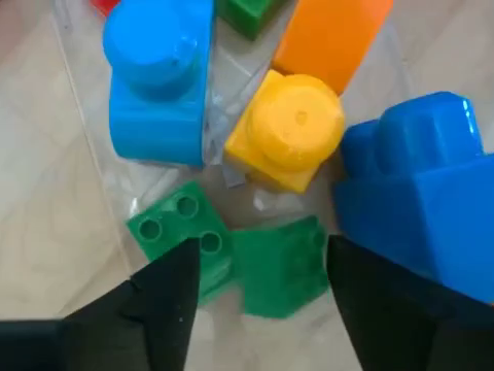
Tell me the horizontal and vertical moves to align the end effector with the big blue brick located at column 445, row 207. (Unit: metres) -> right: 0.042 m; up: 0.023 m
